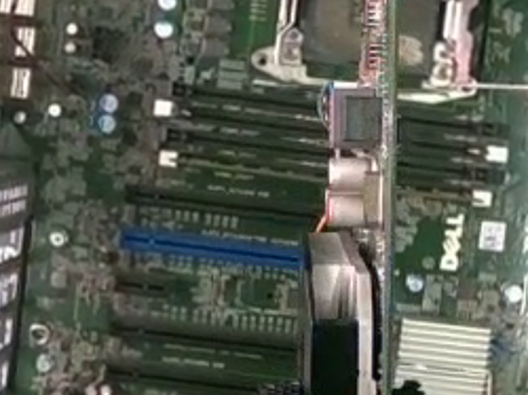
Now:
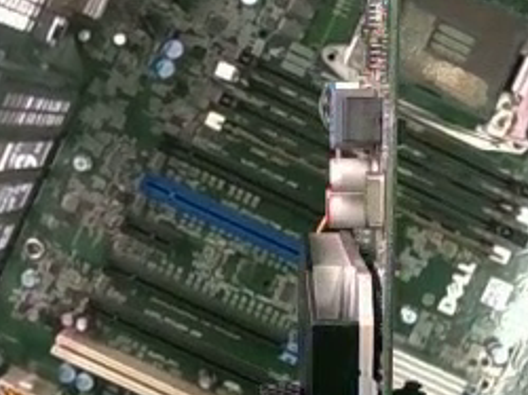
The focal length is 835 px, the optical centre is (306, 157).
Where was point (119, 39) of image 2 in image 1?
[54, 110]
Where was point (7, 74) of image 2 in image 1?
out of view
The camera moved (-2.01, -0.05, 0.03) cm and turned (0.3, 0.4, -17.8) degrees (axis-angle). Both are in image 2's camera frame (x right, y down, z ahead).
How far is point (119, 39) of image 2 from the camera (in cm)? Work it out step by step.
In image 1: (54, 110)
Lens distortion: small
With the camera's turn undone = (54, 110) rotated by (-0.3, -0.4, 17.8) degrees = (74, 38)
Disparity in x = 74 - 119 = -45 px
Pixels from centre = 74 - 306 = -232 px
Depth = (focal length * move right - pixels from centre * move ahead) / disparity = (835 * (-2.01) - (-232) * 0.03) / (-45) = (-1678.35 - (-6.96)) / (-45) = -1671.39 / (-45) = 37.1 cm
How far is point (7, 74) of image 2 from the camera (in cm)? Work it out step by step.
In image 1: out of view, so can't triangulate
Estimated depth ≈ 28.0 cm
